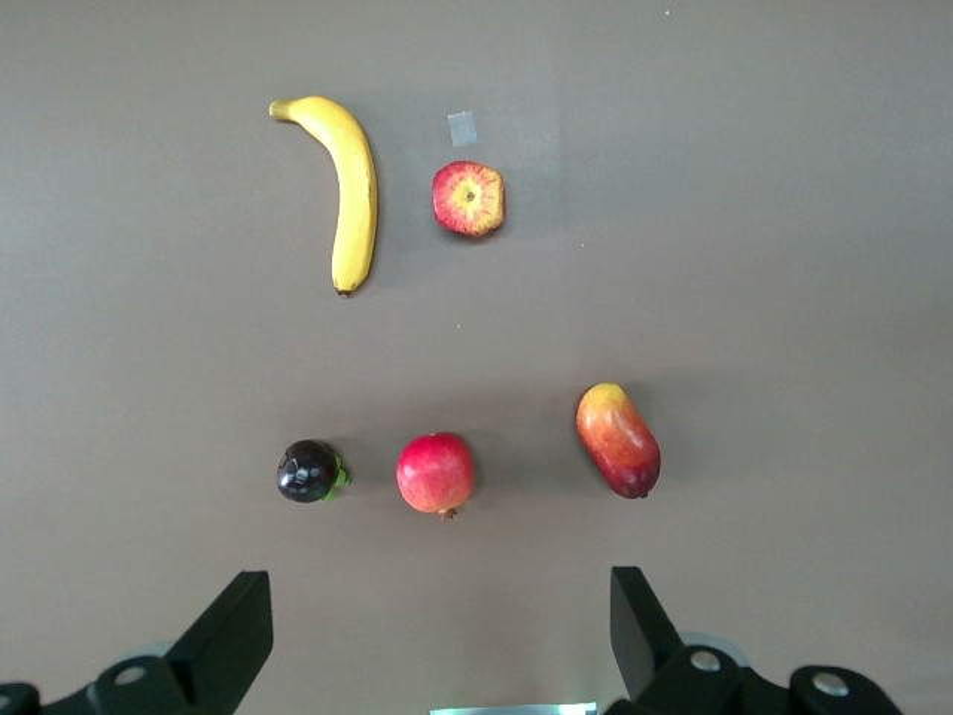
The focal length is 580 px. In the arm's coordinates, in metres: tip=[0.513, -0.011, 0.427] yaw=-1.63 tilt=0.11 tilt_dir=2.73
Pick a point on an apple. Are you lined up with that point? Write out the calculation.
Apple: pixel (468, 186)
Where the gripper would land: (487, 342)
Error right in the picture ≈ -0.014 m
Error up in the picture ≈ 0.149 m
Picture right, in the arm's axes = (cos(yaw), sin(yaw)) = (cos(-1.63), sin(-1.63)) = (-0.059, -0.998)
Picture up, in the arm's axes = (-sin(yaw), cos(yaw)) = (0.998, -0.059)
Move = error right * picture right + error up * picture up = -0.014 * (-0.059, -0.998) + 0.149 * (0.998, -0.059) = (0.150, 0.005) m
Goal = tip + move = (0.513, -0.011) + (0.150, 0.005) = (0.663, -0.006) m
Length of the move = sqrt(0.150^2 + 0.005^2) = 0.150 m
Lined up (within 0.02 m)? 0.150 >= 0.02, so no
